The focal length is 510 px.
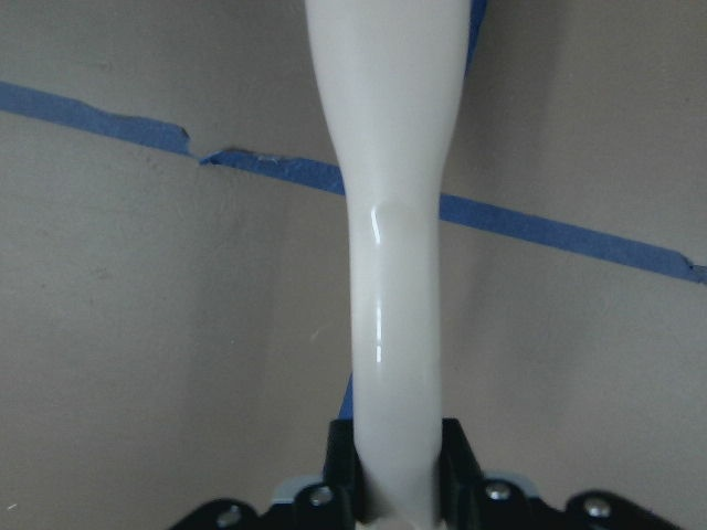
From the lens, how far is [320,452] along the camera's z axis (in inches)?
9.04

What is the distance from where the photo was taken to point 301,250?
0.195 metres

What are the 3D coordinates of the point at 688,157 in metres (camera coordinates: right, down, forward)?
(0.116, -0.038, 0.178)

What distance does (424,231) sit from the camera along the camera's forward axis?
0.125 meters

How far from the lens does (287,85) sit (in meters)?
0.174

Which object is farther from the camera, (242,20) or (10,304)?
(10,304)

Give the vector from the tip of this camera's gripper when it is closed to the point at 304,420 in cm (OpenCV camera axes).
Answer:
(-3.4, 0.9, 6.3)

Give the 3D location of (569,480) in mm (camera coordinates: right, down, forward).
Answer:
(97, 97, 231)

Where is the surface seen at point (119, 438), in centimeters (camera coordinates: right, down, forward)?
(-10.6, 7.8, 23.1)

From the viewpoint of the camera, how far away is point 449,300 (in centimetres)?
20.1

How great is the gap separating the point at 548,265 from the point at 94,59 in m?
0.177

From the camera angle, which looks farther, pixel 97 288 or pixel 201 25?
pixel 97 288

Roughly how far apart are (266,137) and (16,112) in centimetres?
8.9

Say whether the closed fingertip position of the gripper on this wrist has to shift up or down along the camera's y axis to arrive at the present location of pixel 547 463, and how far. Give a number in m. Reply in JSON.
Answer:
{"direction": "down", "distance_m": 0.030}

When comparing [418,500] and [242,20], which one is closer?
[418,500]

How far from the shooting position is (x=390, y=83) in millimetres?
118

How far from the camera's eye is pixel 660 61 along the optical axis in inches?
6.58

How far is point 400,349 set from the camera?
0.127 meters

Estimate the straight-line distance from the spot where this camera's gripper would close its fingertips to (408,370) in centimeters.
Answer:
4.6

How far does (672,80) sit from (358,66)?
0.117 metres

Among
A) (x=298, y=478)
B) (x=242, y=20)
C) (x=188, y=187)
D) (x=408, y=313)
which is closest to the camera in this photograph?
(x=408, y=313)

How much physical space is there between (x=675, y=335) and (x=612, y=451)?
6.0cm

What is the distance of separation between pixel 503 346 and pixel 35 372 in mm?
198

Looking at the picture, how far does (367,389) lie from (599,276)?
11.5 cm

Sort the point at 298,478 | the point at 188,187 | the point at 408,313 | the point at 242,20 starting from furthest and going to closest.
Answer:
the point at 298,478, the point at 188,187, the point at 242,20, the point at 408,313

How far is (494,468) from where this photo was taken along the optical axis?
230mm

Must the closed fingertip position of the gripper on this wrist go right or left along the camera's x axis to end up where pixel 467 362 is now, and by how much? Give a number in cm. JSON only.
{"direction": "right", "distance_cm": 3.4}
